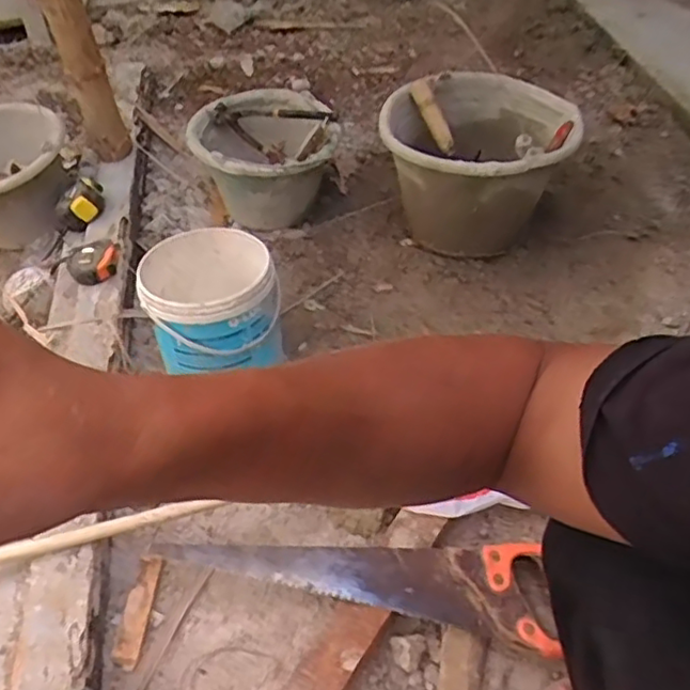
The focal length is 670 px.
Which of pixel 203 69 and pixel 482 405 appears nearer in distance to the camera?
pixel 482 405

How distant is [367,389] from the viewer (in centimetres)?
28.2

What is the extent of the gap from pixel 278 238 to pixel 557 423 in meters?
0.89

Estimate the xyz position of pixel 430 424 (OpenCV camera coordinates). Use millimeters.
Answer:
(40, 37, 310)

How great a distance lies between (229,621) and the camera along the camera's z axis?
725 millimetres

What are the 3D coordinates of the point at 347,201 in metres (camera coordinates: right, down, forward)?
(0.005, -0.263, 1.217)

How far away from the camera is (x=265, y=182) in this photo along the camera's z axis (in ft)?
3.56

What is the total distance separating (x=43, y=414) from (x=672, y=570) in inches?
10.27

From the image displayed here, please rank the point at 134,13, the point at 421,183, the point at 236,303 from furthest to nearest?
1. the point at 134,13
2. the point at 421,183
3. the point at 236,303

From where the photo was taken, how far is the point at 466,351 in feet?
1.09

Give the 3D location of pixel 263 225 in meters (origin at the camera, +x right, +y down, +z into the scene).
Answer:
(-0.146, -0.213, 1.192)

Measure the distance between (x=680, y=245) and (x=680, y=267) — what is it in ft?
0.21

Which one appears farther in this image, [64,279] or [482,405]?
[64,279]

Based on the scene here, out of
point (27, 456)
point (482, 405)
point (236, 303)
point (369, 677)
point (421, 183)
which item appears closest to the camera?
point (27, 456)

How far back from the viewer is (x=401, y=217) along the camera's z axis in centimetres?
116.2

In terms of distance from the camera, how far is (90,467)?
177mm

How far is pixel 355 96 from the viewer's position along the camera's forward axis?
1619 millimetres

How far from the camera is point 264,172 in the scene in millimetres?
1047

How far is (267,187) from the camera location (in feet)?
3.60

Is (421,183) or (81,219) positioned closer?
(421,183)

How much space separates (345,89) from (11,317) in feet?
3.27

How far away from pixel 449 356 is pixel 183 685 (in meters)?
0.54

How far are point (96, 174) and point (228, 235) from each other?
18.47 inches
